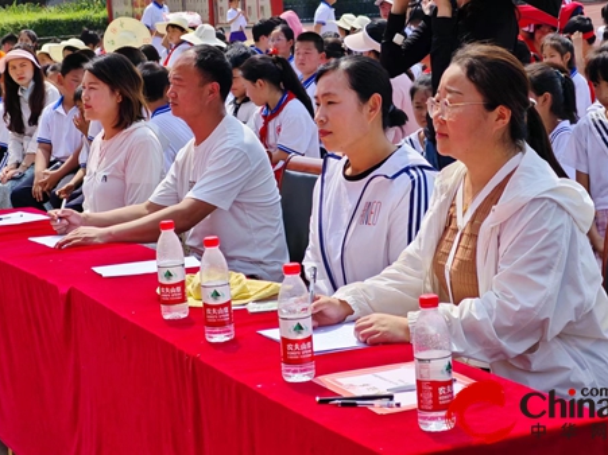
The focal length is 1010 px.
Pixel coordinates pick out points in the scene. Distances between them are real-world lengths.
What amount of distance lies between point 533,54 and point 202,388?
20.9 feet

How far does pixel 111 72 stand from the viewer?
4.35 m

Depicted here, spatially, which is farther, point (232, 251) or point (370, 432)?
point (232, 251)

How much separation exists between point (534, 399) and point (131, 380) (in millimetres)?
1168

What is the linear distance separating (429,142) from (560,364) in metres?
2.63

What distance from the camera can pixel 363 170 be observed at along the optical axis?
303cm

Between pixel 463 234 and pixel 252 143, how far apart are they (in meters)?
1.56

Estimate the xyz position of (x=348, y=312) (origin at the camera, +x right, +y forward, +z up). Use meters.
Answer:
(0.11, 2.53, -0.21)

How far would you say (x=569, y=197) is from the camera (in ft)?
7.38

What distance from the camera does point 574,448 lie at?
5.78 feet

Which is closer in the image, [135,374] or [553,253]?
[553,253]

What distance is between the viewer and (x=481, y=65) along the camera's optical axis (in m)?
2.35

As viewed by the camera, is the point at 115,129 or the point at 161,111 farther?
the point at 161,111

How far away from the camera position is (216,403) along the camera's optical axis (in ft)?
7.13

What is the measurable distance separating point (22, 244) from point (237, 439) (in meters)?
1.98

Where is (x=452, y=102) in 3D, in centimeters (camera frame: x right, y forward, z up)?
(35, 238, 29)

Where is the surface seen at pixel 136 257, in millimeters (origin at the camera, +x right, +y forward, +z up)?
(-568, 3474, -103)

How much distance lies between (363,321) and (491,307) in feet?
0.97

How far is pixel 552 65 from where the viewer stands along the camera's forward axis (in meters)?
4.71

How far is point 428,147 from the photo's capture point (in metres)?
4.87

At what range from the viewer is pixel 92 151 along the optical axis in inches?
182

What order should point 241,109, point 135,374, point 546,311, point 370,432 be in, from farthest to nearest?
point 241,109 > point 135,374 > point 546,311 > point 370,432

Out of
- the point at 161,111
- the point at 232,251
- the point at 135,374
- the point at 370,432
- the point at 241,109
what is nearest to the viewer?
the point at 370,432
